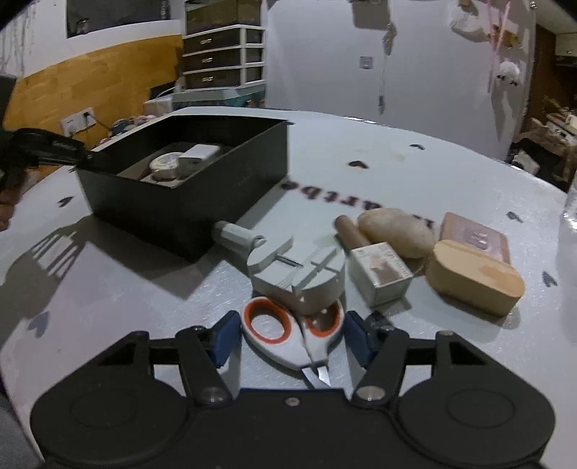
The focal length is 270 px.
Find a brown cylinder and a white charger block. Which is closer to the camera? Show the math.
Brown cylinder: pixel (351, 238), depth ≈ 20.7 cm
White charger block: pixel (381, 276), depth ≈ 16.9 cm
Comparison: 16.9 < 20.7
Answer: white charger block
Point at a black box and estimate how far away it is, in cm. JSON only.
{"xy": [175, 219], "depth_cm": 18.0}
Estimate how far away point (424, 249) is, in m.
0.192
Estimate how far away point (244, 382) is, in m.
0.136
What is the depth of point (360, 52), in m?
0.840
